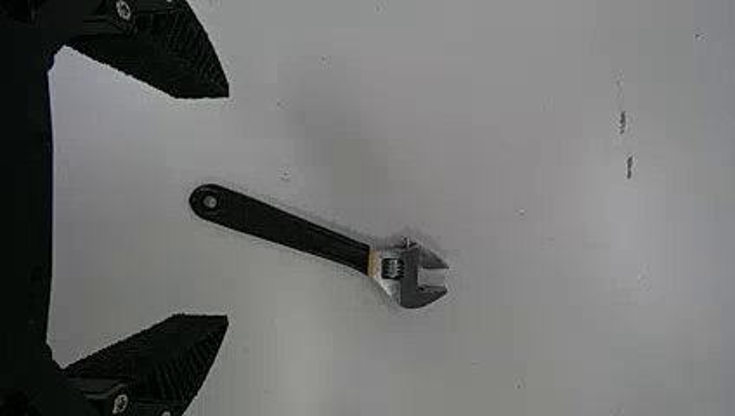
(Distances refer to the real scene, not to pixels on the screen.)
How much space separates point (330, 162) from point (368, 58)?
74mm

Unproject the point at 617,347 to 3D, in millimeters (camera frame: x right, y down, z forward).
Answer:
(222, 126, 331)

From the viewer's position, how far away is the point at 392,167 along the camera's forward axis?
0.268 m

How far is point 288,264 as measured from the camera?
0.276m

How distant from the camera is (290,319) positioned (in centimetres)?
28.7

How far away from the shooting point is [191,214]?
0.849 ft

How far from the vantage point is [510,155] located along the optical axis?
277 mm

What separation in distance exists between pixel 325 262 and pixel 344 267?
0.049 ft

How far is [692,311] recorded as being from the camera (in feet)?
1.086

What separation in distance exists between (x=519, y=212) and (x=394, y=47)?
0.502 ft

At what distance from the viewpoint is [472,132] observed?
269mm

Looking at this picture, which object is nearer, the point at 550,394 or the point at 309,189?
the point at 309,189

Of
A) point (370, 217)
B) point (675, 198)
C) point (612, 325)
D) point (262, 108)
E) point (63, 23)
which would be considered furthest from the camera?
point (612, 325)

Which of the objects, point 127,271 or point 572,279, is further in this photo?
point 572,279

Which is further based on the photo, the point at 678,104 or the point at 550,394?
the point at 550,394

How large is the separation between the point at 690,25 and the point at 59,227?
1.519ft

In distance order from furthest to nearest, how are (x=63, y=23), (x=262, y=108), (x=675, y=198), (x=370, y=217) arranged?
1. (x=675, y=198)
2. (x=370, y=217)
3. (x=262, y=108)
4. (x=63, y=23)

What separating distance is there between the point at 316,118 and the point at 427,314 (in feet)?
0.569

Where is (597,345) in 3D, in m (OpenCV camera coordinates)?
(0.202, 0.123, 0.327)

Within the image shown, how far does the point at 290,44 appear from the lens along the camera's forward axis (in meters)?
0.241

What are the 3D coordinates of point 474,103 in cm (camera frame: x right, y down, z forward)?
(7.5, -7.3, 26.4)

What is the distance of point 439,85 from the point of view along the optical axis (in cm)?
25.8

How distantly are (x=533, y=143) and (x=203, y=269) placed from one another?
0.257m
